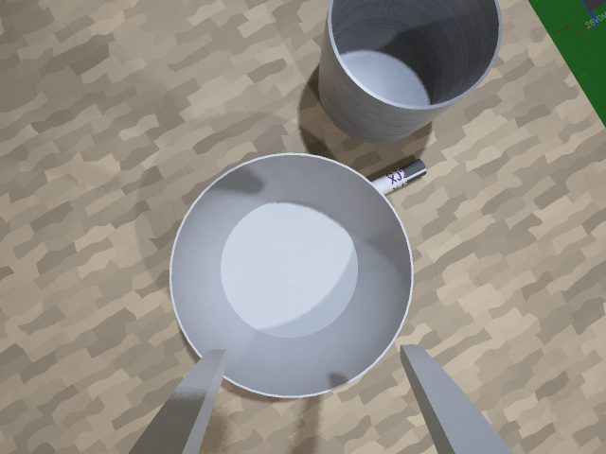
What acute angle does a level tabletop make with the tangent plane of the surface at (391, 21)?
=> about 86°
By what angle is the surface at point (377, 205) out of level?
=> about 80°
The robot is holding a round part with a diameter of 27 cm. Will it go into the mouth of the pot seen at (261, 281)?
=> no
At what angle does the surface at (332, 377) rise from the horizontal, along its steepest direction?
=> about 82°
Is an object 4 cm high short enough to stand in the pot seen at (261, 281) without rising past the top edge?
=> yes
